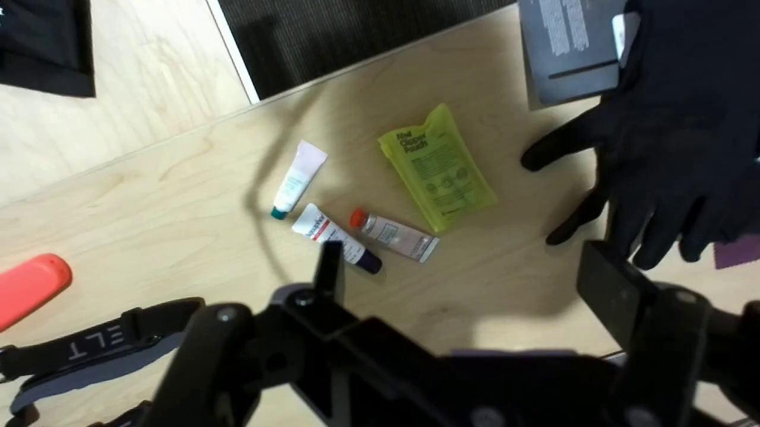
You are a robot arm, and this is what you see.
### How far does the camera sit from the multitool at (33, 286)? Roughly is fine. Tell me briefly.
Around 386 mm.

### How long is the yellow pouch at (440, 169) from one end to the other? Roughly is fine. Tell me briefly.
About 92 mm.

### Would the yellow pouch at (440, 169) make it through a 100 mm-wide passage? (Y/N)
Y

### how far apart the white tube at (300, 178) and the red-capped tube at (395, 235)
Roughly is fine. Tell me briefly.
roughly 94 mm

